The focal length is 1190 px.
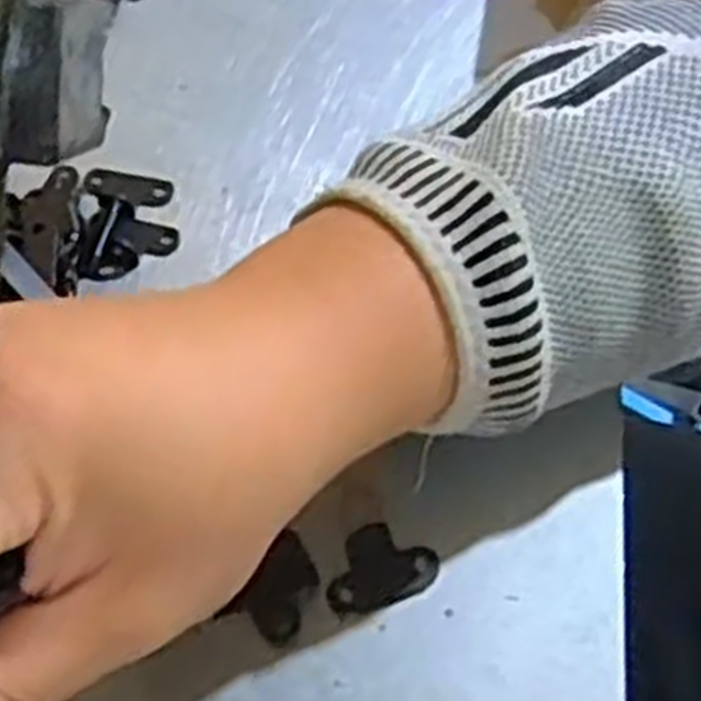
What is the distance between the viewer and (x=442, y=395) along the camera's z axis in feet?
0.891

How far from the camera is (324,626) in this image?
1.003 feet

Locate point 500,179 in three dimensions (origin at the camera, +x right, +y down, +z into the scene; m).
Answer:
(0.035, -0.040, 0.273)

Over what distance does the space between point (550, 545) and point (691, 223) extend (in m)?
0.090

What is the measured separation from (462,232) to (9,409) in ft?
0.368

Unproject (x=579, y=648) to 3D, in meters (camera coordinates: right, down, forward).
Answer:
(0.056, 0.072, 0.303)

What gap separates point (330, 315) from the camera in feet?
0.844

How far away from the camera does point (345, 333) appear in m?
0.254

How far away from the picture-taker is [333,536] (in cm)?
31.2

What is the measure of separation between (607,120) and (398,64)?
133mm

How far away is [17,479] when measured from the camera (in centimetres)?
20.2

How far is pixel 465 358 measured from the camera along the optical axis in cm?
26.8

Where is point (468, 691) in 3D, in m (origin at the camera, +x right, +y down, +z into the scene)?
(0.028, 0.081, 0.298)

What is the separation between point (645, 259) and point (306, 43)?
0.176m

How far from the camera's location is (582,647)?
0.303 metres

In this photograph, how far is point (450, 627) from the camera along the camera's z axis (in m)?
0.306

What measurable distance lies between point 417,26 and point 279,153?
77mm

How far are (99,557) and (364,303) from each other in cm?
7.8
